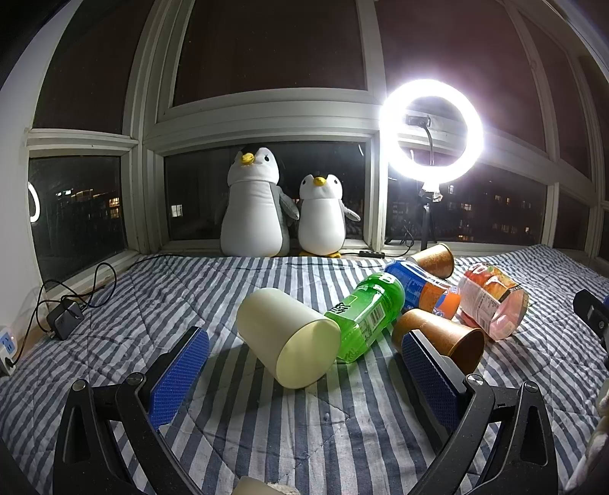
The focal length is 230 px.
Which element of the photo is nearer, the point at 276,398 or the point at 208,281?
the point at 276,398

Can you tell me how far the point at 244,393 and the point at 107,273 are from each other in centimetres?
52.6

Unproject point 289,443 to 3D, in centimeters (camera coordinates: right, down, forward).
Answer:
(-1.2, 13.9, 13.7)

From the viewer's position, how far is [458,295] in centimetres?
27.3

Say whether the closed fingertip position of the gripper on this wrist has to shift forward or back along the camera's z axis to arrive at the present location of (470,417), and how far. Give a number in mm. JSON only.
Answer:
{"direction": "back", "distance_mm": 86}

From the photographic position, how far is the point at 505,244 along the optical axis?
65.8 cm

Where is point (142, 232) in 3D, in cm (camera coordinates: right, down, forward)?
(-52.3, -8.9, 61.4)

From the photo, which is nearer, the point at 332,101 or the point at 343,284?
the point at 343,284

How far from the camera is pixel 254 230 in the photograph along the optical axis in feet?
1.730

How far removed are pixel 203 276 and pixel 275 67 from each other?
0.593 meters

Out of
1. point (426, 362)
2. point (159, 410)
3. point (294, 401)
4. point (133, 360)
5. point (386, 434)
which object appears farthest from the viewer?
point (133, 360)

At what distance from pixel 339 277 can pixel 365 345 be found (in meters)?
0.235

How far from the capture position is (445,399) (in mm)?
63

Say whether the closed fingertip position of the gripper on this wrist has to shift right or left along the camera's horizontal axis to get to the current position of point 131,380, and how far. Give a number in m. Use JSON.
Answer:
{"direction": "left", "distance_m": 0.063}

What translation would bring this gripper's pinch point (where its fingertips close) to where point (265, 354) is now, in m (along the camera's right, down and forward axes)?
(-0.034, 0.046, 0.056)

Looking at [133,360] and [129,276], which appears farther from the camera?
[129,276]

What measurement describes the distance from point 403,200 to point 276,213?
36.7 cm

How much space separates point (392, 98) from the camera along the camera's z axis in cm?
40.4

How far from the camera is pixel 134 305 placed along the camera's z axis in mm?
318

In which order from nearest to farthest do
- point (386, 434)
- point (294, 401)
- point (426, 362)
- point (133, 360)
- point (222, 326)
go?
point (426, 362), point (386, 434), point (294, 401), point (133, 360), point (222, 326)

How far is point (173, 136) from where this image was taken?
538 millimetres

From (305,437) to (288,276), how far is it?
322 millimetres

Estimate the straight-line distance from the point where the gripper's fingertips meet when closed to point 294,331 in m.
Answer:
0.051

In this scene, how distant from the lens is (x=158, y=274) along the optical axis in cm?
44.2

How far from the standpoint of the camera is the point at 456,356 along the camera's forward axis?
0.633ft

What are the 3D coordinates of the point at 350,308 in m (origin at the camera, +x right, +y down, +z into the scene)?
(0.046, 0.050, 0.231)

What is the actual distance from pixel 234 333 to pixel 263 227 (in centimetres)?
30.4
